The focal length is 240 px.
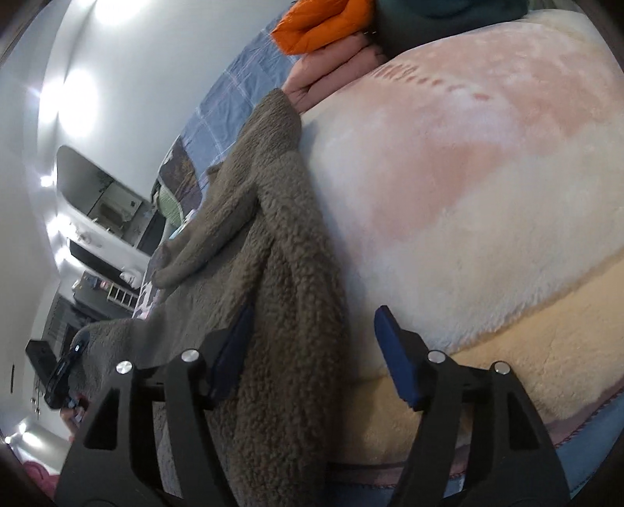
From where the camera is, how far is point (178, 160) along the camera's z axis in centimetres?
135.0

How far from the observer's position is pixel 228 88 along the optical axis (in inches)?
39.81

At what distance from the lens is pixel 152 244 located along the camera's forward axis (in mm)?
2982

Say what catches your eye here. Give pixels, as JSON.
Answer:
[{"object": "jacket", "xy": [288, 273]}]

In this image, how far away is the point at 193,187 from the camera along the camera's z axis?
1402 mm

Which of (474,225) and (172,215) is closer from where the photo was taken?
(474,225)

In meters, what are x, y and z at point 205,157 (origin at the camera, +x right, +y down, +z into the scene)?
(-0.621, -0.536, 1.228)

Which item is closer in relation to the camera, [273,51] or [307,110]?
[307,110]

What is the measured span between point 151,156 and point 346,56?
1.821m

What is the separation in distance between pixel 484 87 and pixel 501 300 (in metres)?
0.175

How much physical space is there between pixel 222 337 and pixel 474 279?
112 millimetres

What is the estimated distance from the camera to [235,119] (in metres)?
1.074

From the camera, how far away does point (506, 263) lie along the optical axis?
0.083 metres

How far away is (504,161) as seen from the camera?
10.0 centimetres

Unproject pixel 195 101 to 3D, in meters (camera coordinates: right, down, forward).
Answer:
(-0.716, -0.908, 1.144)

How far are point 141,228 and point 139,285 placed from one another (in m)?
0.962

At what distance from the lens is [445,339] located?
89 mm

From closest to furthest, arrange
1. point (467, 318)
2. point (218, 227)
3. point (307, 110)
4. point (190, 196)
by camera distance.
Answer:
point (467, 318)
point (218, 227)
point (307, 110)
point (190, 196)
